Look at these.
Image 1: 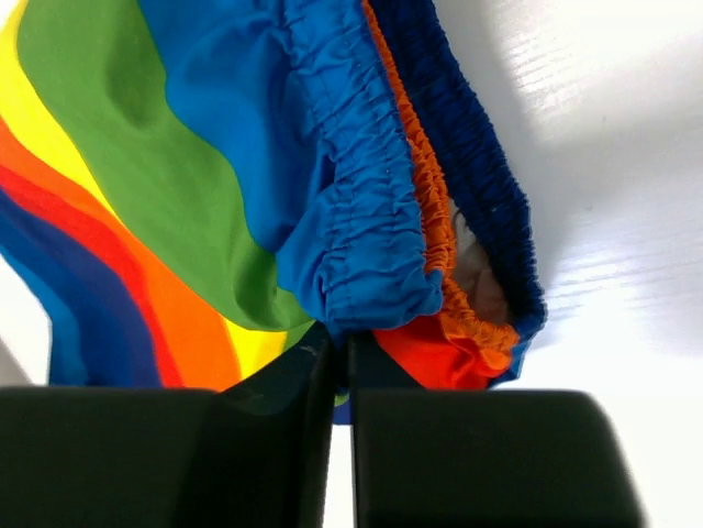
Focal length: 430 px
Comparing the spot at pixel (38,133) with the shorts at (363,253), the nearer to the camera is the shorts at (363,253).
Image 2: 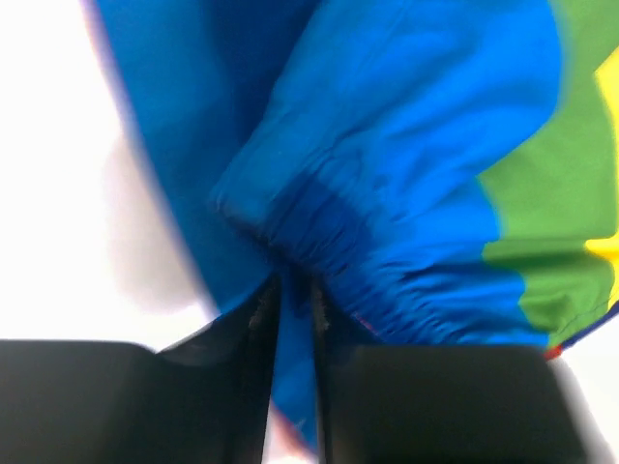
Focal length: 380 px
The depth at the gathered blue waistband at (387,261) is 7.0 inches.
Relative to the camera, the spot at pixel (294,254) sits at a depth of 6.1 inches.
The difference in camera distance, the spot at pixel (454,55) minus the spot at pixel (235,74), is 1.0 inches.
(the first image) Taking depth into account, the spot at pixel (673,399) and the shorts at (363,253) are 5.6 inches apart.
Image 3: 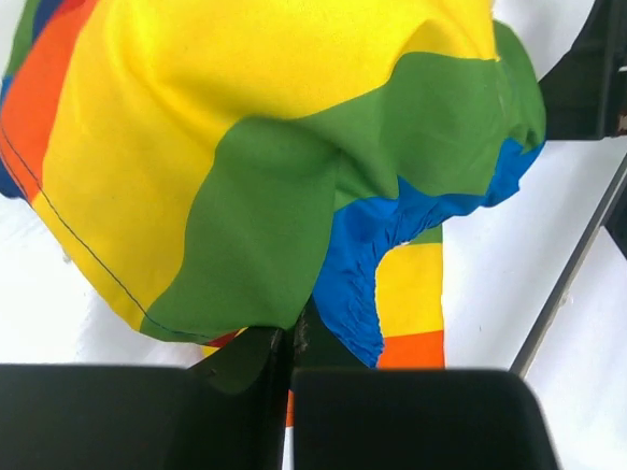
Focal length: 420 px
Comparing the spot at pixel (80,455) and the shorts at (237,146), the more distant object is the shorts at (237,146).
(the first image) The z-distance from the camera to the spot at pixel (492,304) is 6.7 inches.
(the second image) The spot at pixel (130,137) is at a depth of 5.3 inches.
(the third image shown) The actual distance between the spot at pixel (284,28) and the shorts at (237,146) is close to 1.3 inches.
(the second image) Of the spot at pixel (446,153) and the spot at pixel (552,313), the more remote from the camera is the spot at pixel (552,313).
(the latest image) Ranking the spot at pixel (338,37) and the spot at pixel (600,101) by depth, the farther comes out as the spot at pixel (600,101).
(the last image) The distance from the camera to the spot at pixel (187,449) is 1.4 inches.
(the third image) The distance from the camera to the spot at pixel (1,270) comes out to 8.8 inches.
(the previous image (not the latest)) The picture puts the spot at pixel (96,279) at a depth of 5.5 inches.
